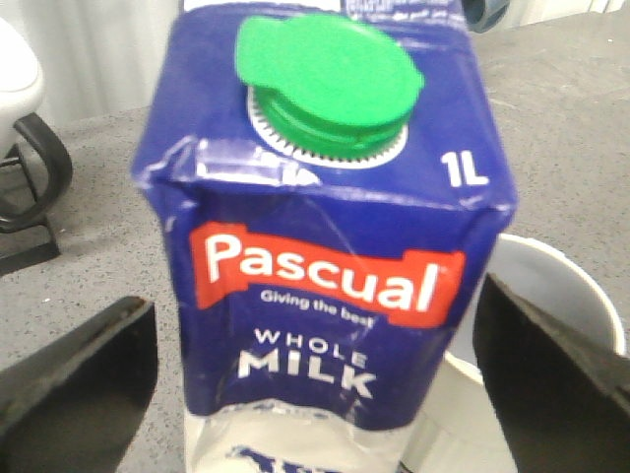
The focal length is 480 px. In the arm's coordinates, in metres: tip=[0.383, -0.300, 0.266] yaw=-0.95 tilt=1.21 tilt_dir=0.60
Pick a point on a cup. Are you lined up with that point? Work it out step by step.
Cup: pixel (458, 438)
Spot straight below the gripper: (313, 354)
Offset right in the image ≈ 0.066 m
Offset up in the image ≈ 0.023 m, ignoring height (the point only appears below the landing spot because of the viewpoint)
Image right, in the arm's axes = (cos(yaw), sin(yaw)) = (cos(-0.95), sin(-0.95)) = (0.582, -0.813)
Image up, in the arm's axes = (-sin(yaw), cos(yaw)) = (0.813, 0.582)
Move = offset right × image right + offset up × image up = 0.066 × (0.582, -0.813) + 0.023 × (0.813, 0.582) = (0.057, -0.040) m
Goal = tip + move = (0.383, -0.300) + (0.057, -0.040) = (0.440, -0.340) m
Length of the move = √(0.057² + (-0.040)²) = 0.070 m
Lined up (within 0.02 m)? 0.070 ≥ 0.02, so no
